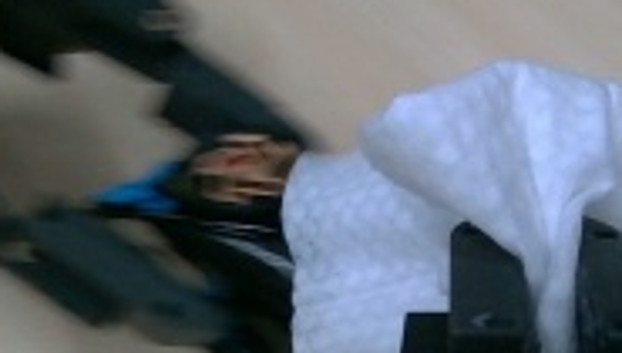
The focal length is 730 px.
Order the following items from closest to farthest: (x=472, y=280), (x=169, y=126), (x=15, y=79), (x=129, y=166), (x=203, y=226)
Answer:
1. (x=472, y=280)
2. (x=203, y=226)
3. (x=169, y=126)
4. (x=129, y=166)
5. (x=15, y=79)

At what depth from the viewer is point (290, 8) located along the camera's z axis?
0.278 m

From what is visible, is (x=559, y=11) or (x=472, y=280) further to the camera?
(x=559, y=11)

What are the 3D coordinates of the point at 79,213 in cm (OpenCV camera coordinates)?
(-4.0, 0.7, 14.1)

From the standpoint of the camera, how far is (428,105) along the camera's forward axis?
0.101 m

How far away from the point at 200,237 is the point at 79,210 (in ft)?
0.070

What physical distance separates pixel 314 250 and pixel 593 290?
0.153ft

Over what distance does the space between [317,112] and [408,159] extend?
14.5cm

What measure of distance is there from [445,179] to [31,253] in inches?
3.23

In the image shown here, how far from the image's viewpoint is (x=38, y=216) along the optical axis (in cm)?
14.0

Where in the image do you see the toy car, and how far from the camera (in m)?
[226, 176], 0.145 m

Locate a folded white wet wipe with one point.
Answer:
(506, 186)

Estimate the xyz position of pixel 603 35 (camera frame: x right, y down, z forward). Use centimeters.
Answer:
(10.2, -5.0, 24.4)

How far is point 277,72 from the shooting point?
0.258 meters

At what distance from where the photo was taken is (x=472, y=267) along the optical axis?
0.085 m

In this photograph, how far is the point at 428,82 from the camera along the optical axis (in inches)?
9.53

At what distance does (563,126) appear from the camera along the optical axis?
0.301 ft

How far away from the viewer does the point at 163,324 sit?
140 mm
